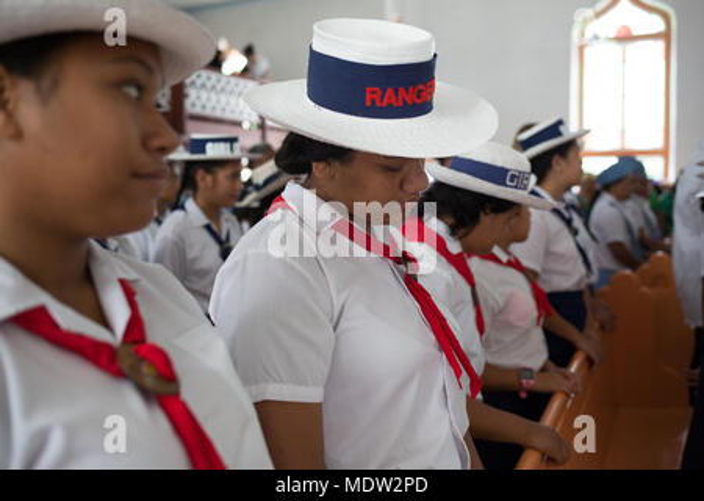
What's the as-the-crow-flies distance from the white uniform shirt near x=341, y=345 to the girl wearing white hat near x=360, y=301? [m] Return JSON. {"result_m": 0.07}
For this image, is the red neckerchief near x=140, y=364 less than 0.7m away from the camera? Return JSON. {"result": false}
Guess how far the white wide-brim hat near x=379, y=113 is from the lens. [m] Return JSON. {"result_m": 1.56}
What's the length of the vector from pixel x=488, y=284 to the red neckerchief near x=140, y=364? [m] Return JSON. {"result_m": 1.40}
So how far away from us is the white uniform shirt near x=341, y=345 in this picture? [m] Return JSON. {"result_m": 1.50}
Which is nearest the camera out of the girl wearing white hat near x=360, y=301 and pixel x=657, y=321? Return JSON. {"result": "girl wearing white hat near x=360, y=301"}
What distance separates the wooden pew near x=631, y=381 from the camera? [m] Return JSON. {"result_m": 3.82}
